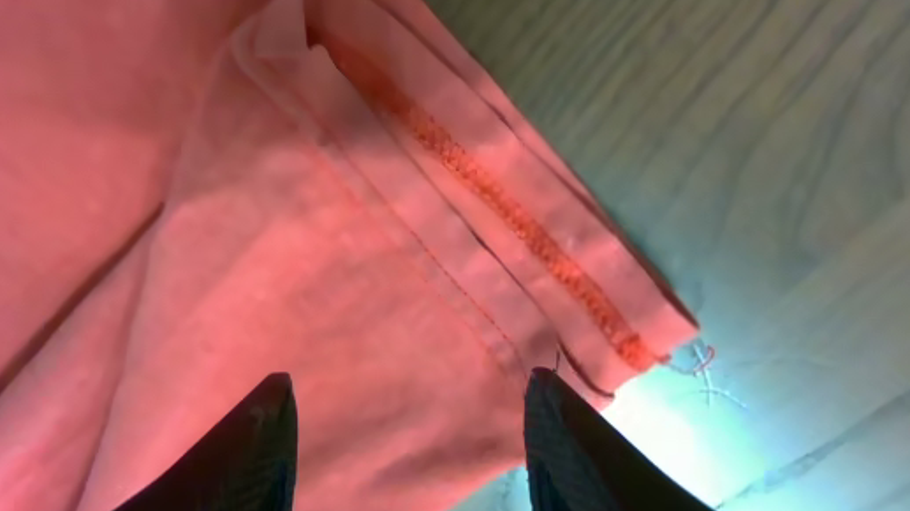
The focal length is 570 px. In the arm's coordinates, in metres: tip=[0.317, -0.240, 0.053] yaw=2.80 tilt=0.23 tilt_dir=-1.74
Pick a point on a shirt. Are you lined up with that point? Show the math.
Shirt: pixel (377, 192)
Where the gripper would land: (417, 285)
Gap right in the picture ≈ -0.011 m
Gap up in the picture ≈ 0.026 m
Picture right, in the arm's axes = (cos(yaw), sin(yaw)) = (cos(2.80), sin(2.80)) = (-0.942, 0.335)
Picture up, in the arm's axes = (-sin(yaw), cos(yaw)) = (-0.335, -0.942)
Move = gap right * picture right + gap up * picture up = -0.011 * (-0.942, 0.335) + 0.026 * (-0.335, -0.942) = (0.002, -0.028) m
Goal = tip + move = (0.317, -0.240) + (0.002, -0.028) = (0.319, -0.268) m
Distance to move = sqrt(0.002^2 + (-0.028)^2) = 0.028 m
Lined up (within 0.02 m)? 0.028 >= 0.02, so no
